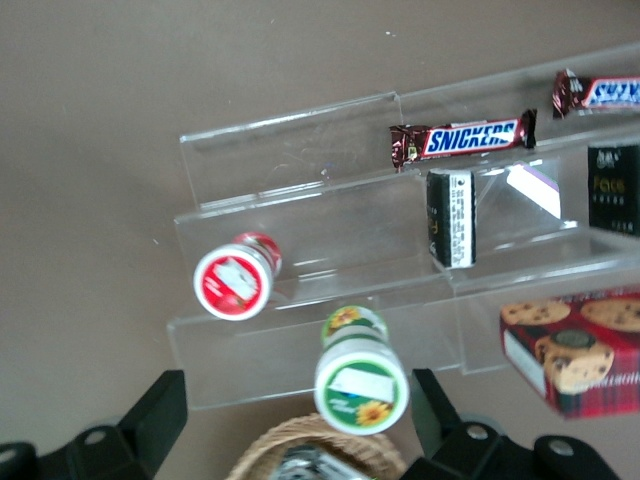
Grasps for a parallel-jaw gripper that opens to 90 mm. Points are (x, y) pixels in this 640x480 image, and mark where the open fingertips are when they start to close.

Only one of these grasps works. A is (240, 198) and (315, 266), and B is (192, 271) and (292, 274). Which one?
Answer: B

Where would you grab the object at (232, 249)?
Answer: [[204, 241], [279, 305]]

